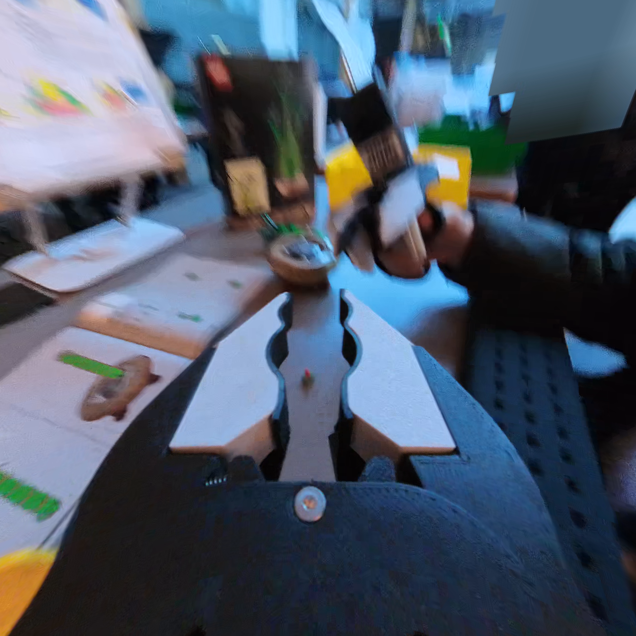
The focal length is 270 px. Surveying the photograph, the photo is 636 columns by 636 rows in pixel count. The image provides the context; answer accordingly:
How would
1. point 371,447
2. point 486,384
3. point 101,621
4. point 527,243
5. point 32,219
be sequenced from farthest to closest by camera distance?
point 32,219 → point 527,243 → point 486,384 → point 371,447 → point 101,621

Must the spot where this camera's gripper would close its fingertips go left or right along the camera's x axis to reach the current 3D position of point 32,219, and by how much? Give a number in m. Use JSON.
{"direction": "left", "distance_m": 0.389}

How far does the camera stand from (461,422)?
6.9cm

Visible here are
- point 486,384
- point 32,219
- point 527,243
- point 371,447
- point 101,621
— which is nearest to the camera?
point 101,621

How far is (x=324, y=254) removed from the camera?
14.41 inches

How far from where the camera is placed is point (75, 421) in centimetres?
23.8

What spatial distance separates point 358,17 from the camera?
4.835m

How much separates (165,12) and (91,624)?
5.678 metres

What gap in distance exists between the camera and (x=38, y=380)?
0.269m

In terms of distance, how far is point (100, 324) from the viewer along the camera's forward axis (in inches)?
12.52

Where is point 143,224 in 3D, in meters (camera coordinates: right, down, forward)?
(-0.357, -0.192, 0.546)

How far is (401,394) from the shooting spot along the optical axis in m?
0.077

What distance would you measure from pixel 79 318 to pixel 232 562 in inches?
15.60

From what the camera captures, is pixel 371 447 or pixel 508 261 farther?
pixel 508 261

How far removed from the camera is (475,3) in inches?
176.63

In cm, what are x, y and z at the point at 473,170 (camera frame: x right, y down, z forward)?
(46.1, -43.6, 79.0)

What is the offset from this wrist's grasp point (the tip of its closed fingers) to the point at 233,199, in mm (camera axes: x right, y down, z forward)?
(-157, -205, 341)

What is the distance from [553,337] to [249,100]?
53.6 cm

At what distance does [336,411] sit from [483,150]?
88.2cm

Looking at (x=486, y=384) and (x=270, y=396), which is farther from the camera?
(x=486, y=384)

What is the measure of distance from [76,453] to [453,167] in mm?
771

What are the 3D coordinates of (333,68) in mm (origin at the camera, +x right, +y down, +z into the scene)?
(294, -4653, 4981)

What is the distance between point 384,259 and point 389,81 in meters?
1.193

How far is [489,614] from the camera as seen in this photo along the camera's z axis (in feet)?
0.126

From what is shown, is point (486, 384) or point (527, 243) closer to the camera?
point (486, 384)

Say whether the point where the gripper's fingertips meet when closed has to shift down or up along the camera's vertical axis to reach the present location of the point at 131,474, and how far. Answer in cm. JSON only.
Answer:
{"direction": "down", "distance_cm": 4.9}

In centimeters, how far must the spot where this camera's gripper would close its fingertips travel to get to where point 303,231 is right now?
34.8
